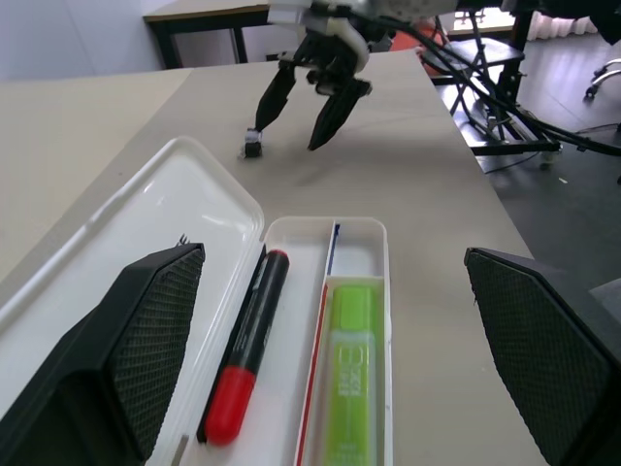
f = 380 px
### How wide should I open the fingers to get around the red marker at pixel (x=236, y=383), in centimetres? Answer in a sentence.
The red marker at pixel (x=236, y=383) is roughly 1.6 cm across.

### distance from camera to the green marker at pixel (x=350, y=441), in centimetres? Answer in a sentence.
The green marker at pixel (x=350, y=441) has a depth from the camera of 16.5 cm.

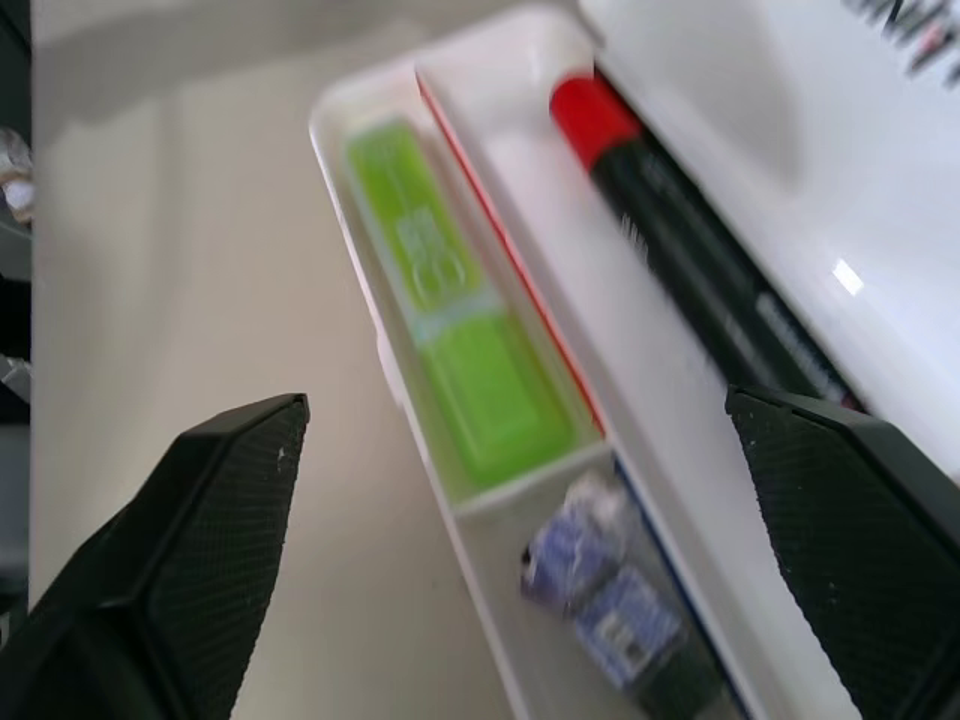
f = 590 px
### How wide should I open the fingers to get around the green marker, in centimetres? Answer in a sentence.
The green marker is roughly 2.4 cm across.

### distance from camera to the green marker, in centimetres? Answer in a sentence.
The green marker has a depth from the camera of 13.9 cm.

